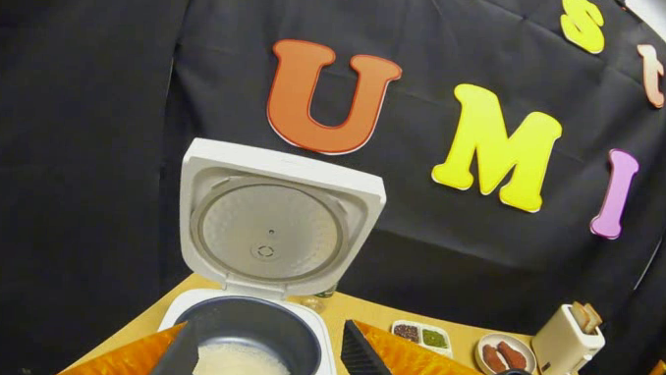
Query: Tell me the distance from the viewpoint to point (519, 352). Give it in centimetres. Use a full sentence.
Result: In camera coordinates, point (519, 352) has a depth of 58.7cm.
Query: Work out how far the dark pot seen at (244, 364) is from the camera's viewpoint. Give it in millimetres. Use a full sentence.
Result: The dark pot seen at (244, 364) sits 381mm from the camera.
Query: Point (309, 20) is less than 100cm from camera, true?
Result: yep
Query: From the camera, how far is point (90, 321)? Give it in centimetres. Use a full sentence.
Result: From the viewpoint of this photo, point (90, 321) is 68.4cm away.
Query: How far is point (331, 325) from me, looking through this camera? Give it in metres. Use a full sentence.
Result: The distance between the lens and point (331, 325) is 0.605m.
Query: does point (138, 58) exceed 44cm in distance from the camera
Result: yep
